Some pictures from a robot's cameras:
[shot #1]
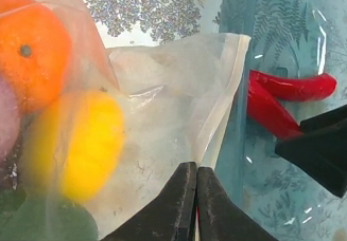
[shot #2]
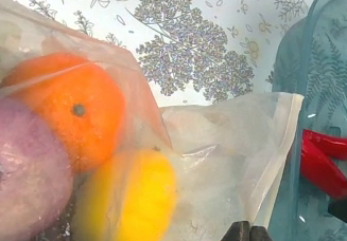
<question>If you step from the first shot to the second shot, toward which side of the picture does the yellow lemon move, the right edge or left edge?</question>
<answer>right edge</answer>
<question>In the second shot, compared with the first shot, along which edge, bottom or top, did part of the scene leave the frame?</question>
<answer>bottom</answer>
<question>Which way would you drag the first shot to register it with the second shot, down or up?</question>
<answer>down</answer>
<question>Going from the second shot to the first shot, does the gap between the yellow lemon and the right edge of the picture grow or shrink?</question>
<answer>grow</answer>
